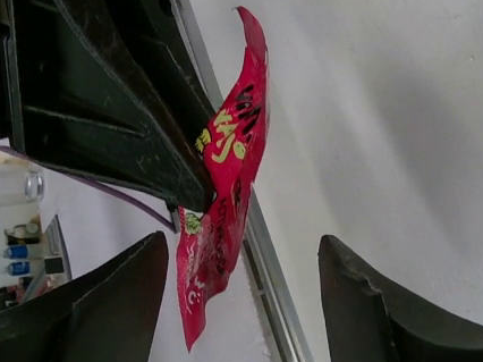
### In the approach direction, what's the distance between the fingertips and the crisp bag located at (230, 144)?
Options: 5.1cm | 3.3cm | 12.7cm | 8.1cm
3.3cm

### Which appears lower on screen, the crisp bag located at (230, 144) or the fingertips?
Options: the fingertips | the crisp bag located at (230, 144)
the fingertips

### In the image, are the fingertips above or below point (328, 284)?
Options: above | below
above

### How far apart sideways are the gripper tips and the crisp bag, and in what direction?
Left: 0.5cm

